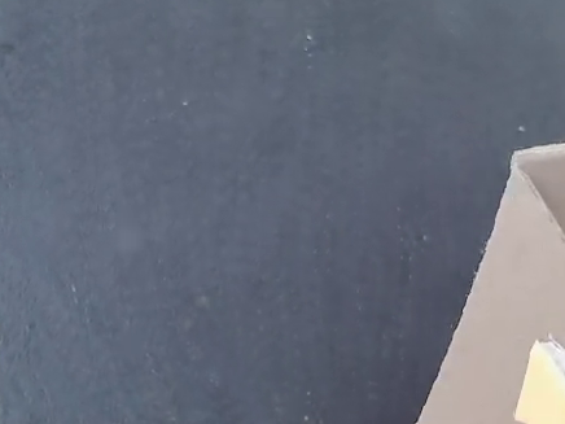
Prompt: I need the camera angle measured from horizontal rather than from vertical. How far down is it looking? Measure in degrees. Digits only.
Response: 65

